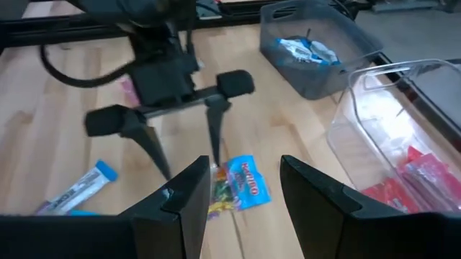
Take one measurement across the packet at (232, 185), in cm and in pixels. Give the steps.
Physical span ≈ 6.5 cm
Edge pixels: (226, 162), (240, 209)
Apparent span = √((240 - 226)² + (209 - 162)²) = 49 px
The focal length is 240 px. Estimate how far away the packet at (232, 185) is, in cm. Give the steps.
Distance = focal length × physical span / apparent span = 240 × 6.5 / 49 = 31.8 cm
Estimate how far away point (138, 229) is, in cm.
3.4
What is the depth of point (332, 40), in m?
0.48
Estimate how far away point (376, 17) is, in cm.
229.0
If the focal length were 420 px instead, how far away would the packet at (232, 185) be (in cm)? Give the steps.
Distance = focal length × physical span / apparent span = 420 × 6.5 / 49 = 55.7 cm
